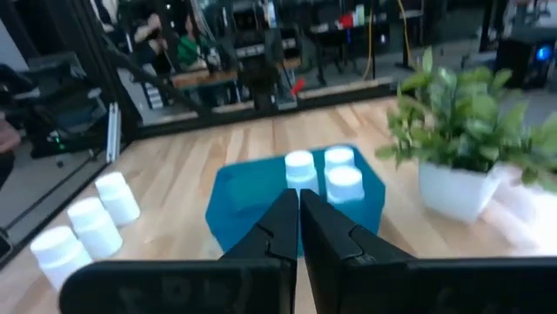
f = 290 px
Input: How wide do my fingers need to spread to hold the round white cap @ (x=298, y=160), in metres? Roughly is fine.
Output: 0.04 metres
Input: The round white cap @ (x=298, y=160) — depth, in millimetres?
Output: 364 millimetres
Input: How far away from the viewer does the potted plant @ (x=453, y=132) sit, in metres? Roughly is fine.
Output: 0.28 metres
